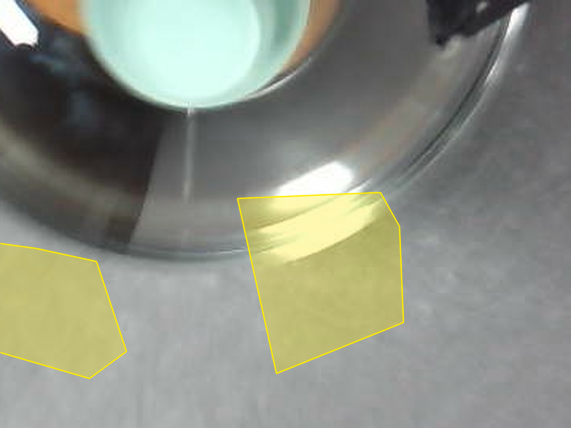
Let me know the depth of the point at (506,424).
Roughly 459 millimetres
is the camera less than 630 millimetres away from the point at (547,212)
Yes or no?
Yes
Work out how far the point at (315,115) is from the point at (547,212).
Roughly 221 millimetres
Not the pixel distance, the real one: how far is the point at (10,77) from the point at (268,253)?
Roughly 92 millimetres
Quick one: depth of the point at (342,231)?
Roughly 217 millimetres
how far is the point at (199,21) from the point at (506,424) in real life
Roughly 393 millimetres
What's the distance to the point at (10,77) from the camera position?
Roughly 196 millimetres
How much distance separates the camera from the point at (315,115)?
Roughly 207 millimetres
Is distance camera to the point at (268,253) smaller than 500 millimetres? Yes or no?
Yes
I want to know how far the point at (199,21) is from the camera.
Roughly 134 millimetres
